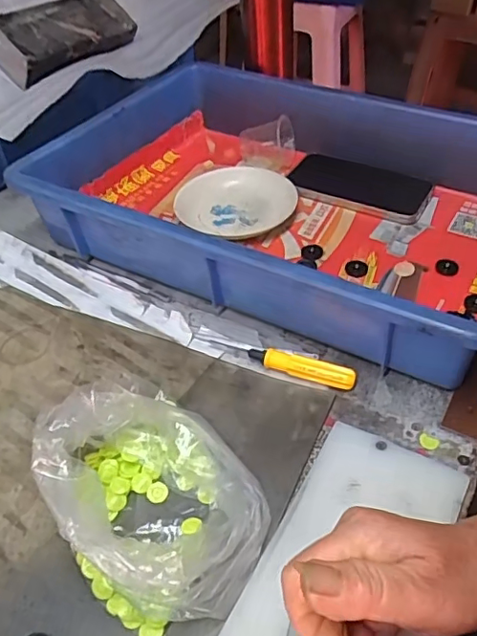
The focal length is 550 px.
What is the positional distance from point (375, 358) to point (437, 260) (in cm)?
13.4

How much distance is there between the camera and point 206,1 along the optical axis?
76.5 cm

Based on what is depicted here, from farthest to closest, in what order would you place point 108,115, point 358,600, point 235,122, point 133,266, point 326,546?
point 235,122 > point 108,115 > point 133,266 > point 326,546 > point 358,600

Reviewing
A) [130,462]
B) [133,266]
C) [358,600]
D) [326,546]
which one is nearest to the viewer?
[358,600]

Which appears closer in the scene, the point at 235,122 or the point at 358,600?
the point at 358,600

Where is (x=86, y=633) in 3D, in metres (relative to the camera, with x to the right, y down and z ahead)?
(-0.081, 0.169, 0.294)

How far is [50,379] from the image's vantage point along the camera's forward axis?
430 millimetres

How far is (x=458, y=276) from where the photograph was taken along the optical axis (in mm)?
466

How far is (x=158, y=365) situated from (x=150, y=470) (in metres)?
0.095

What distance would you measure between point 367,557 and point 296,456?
0.465 feet

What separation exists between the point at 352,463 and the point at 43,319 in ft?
0.925

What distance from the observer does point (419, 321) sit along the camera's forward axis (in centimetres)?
33.8

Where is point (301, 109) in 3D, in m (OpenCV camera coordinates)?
(0.068, -0.219, 0.599)

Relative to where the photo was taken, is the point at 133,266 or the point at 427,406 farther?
the point at 133,266

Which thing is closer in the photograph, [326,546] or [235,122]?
[326,546]

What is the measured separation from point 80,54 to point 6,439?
431 mm

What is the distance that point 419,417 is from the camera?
0.375m

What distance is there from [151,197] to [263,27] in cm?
22.9

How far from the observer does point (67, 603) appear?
1.004ft

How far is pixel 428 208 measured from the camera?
1.770 feet

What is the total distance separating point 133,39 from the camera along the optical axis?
0.673 m

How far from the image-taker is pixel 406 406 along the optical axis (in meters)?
0.382

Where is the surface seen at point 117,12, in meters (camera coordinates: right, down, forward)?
(-0.133, -0.339, 0.658)
